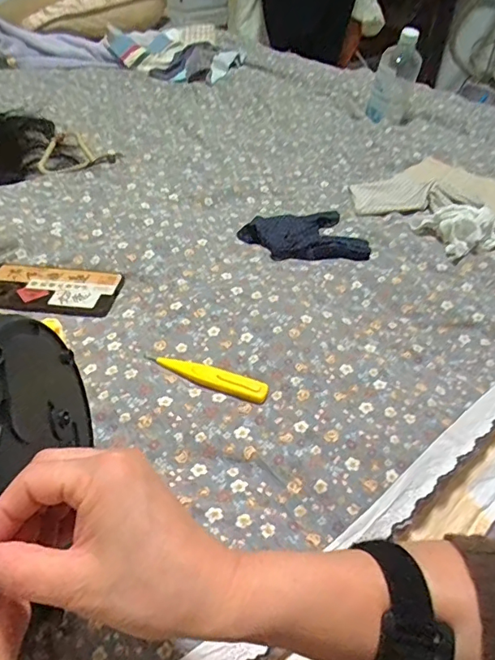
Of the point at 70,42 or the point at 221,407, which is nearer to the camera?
the point at 221,407

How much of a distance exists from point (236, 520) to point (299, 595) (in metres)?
0.16

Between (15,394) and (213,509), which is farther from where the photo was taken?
(213,509)

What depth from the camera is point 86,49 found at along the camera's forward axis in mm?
1206

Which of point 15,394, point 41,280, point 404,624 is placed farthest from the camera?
point 41,280

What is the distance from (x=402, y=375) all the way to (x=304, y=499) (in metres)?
0.18

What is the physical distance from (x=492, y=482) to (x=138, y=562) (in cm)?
40.1

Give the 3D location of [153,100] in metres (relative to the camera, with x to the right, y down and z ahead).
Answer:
(-0.197, -0.483, 1.044)

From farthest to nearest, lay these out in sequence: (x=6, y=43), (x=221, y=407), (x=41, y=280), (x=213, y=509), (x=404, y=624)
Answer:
(x=6, y=43) > (x=41, y=280) > (x=221, y=407) > (x=213, y=509) > (x=404, y=624)

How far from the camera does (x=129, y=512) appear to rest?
22.9 cm

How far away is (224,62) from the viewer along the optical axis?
1.17m

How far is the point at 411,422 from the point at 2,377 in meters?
0.35

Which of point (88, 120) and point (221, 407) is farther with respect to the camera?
point (88, 120)

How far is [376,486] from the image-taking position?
0.42 meters

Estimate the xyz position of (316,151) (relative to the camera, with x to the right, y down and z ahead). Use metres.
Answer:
(0.121, -0.315, 0.875)

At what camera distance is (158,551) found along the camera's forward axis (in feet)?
0.74

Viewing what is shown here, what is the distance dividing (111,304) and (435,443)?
0.37 m

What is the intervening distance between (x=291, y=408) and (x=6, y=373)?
0.841 ft

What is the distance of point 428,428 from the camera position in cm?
46.6

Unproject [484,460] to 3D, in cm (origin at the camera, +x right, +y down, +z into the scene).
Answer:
(23.5, 12.9, 49.4)

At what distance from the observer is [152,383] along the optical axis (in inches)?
18.49

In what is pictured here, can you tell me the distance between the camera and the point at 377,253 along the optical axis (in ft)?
2.12

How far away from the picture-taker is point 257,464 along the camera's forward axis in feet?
1.40
